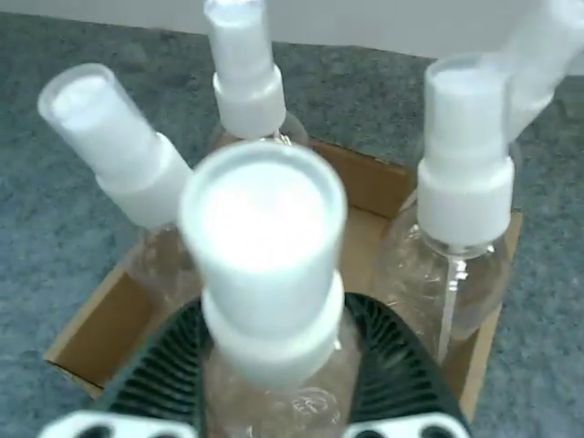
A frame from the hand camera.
Determine whether the box @ column 370, row 182 is positioned farther from the camera than the point at column 191, row 368. Format: JSON
Answer: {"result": true}
Estimate the camera's range to the point at column 57, row 238. Answer in cm. Format: JSON
Answer: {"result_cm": 24.3}
How far is the point at column 94, row 170 to the box @ column 370, row 182 (cm)? Format: JSON
Answer: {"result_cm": 15.0}
What's the depth of the point at column 138, row 26 in this frame (cm)? Format: JSON
Answer: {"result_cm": 36.1}
Estimate, in the real 3D scene, the distance from the point at column 57, row 238 to the point at column 191, row 368. Answer in cm. Format: JSON
Answer: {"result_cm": 19.7}
Which is closer to the camera if you compare the point at column 2, row 291 and the point at column 94, row 170? Format: JSON
Answer: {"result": "point at column 94, row 170"}
Let me know the depth of the point at column 245, row 57. Answer in cm. Format: JSON
Answer: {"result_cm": 11.7}
